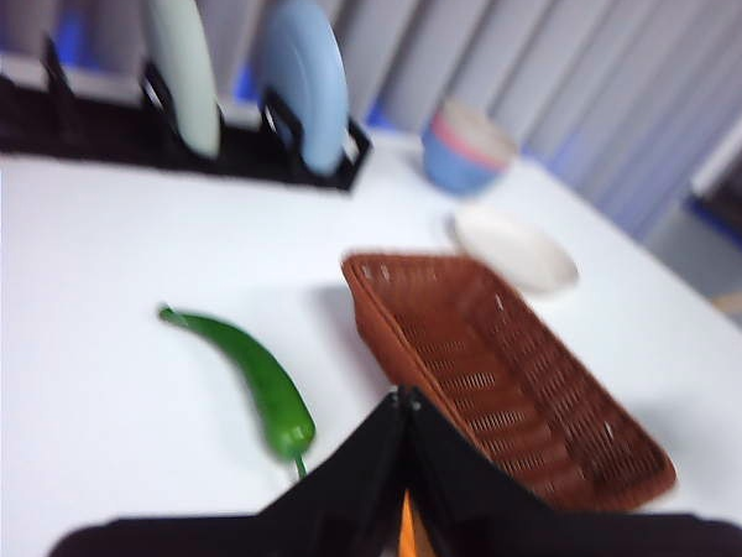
Prompt: Would turning the camera left reduce the error in centring the green cucumber?
1) yes
2) no
Response: 1)

Prompt: If you push the green cucumber sideways from its left side, as seen from the camera, does it move away from the gripper or toward the gripper?
1) away from the gripper
2) toward the gripper
Response: 2)

